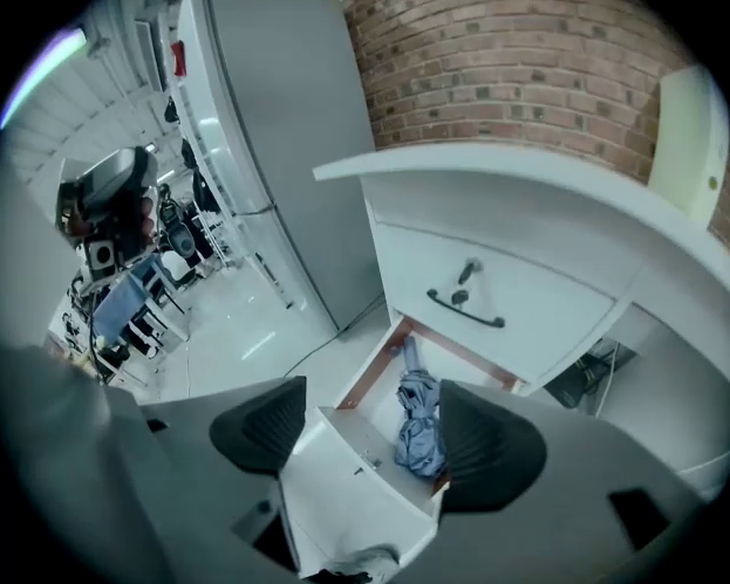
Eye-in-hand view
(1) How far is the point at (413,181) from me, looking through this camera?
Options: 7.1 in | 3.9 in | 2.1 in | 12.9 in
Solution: 7.1 in
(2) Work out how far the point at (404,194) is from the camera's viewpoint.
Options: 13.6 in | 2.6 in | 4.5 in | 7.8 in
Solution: 7.8 in
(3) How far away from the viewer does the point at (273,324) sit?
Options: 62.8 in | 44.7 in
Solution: 44.7 in
